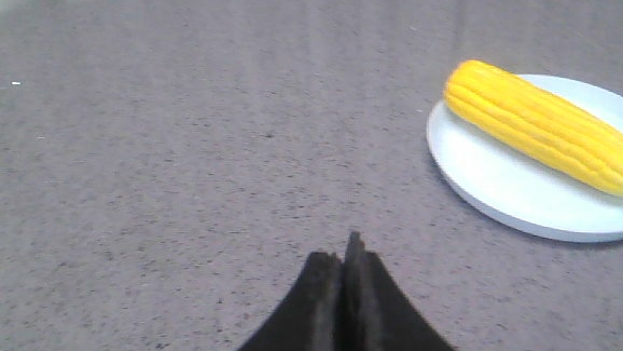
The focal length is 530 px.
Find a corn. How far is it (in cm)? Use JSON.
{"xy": [532, 120], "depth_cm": 37.8}
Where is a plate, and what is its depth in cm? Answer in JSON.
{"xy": [535, 199], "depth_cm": 37.2}
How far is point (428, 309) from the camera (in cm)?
31.0
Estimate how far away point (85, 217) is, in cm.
37.3
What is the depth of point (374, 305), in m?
0.093
